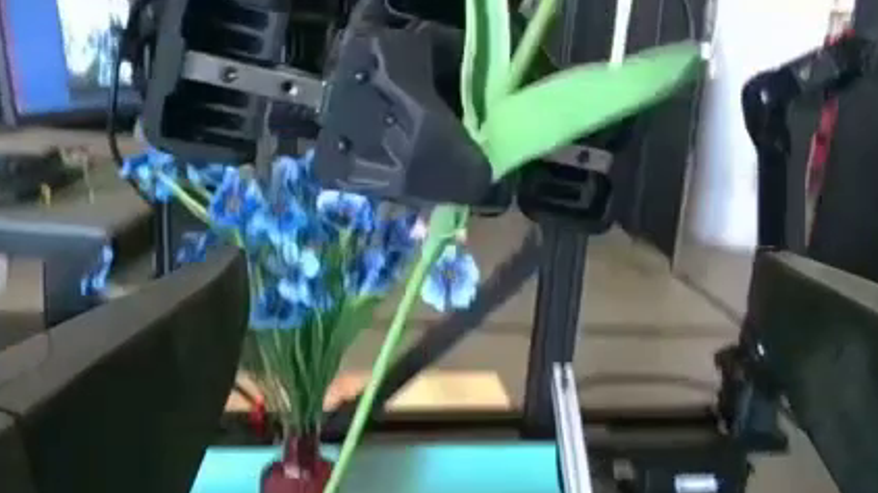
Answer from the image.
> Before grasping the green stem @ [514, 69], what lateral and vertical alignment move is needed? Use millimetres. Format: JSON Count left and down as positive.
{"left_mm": -13, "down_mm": -6}
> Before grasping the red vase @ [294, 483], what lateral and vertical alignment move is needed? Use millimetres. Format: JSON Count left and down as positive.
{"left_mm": 118, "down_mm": 321}
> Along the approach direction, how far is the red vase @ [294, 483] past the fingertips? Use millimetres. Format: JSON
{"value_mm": 271}
